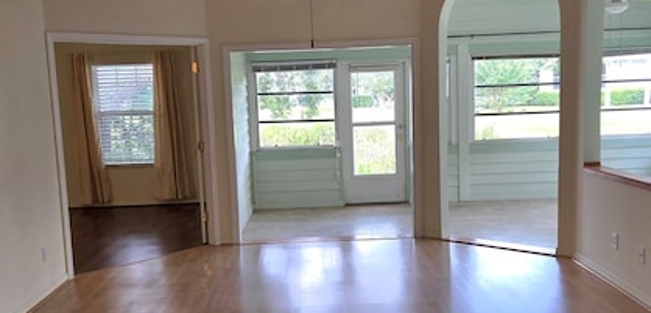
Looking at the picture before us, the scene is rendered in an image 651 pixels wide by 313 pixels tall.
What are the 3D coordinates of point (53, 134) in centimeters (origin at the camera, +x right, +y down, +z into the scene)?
(-215, -17, 384)

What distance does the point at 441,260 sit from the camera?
4.13m

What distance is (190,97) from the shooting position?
6706 millimetres

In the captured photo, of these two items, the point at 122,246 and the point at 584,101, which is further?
the point at 122,246

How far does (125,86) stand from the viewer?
21.7 ft

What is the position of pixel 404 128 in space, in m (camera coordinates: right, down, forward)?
(1.05, -0.38, 6.57)

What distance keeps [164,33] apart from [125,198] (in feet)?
11.1

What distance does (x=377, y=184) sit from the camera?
6.69 metres

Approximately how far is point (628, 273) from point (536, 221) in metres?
2.05

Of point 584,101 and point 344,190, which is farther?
point 344,190

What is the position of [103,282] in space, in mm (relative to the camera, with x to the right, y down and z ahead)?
(-1768, 1002, 3920)

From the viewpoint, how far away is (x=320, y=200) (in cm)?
665

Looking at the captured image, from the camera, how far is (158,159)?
22.0 feet

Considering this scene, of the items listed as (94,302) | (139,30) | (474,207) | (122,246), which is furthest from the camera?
(474,207)

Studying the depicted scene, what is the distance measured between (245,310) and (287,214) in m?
3.07

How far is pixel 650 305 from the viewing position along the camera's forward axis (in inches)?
123

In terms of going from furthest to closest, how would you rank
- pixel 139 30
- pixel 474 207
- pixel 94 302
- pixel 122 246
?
1. pixel 474 207
2. pixel 122 246
3. pixel 139 30
4. pixel 94 302

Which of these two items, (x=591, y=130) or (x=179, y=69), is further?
(x=179, y=69)

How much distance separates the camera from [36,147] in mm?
3604

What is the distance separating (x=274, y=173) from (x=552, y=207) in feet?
11.5

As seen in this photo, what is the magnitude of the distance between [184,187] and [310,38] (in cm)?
324

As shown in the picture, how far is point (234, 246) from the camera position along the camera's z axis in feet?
15.8

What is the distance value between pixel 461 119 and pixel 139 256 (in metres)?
4.21
